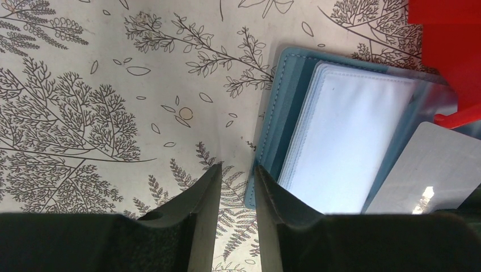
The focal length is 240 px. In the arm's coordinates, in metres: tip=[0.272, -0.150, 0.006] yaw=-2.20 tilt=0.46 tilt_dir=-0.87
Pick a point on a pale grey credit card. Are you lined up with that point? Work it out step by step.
Pale grey credit card: pixel (433, 179)
Where the gripper would land: (237, 166)
Error right in the image ≈ 0.107 m
Error up in the image ≈ 0.002 m
Image right, in the arm's axes = (cos(yaw), sin(yaw)) = (cos(-2.20), sin(-2.20)) = (-0.589, -0.808)
Image up, in the arm's axes = (-sin(yaw), cos(yaw)) = (0.808, -0.589)
Move = error right × image right + error up × image up = 0.107 × (-0.589, -0.808) + 0.002 × (0.808, -0.589) = (-0.061, -0.088) m
Target = tip + move = (0.272, -0.150) + (-0.061, -0.088) = (0.211, -0.238) m
Distance to move = √((-0.061)² + (-0.088)²) = 0.107 m
Lined up (within 0.02 m)? 0.107 ≥ 0.02, so no
